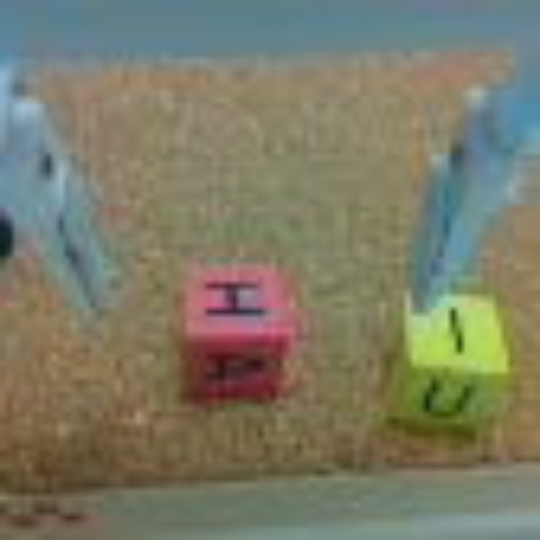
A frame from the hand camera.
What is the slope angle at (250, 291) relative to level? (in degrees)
3
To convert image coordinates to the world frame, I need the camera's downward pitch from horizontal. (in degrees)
46
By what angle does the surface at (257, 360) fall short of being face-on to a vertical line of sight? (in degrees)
87
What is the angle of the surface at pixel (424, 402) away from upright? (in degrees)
3
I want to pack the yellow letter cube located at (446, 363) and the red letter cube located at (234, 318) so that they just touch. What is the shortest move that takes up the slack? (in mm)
40
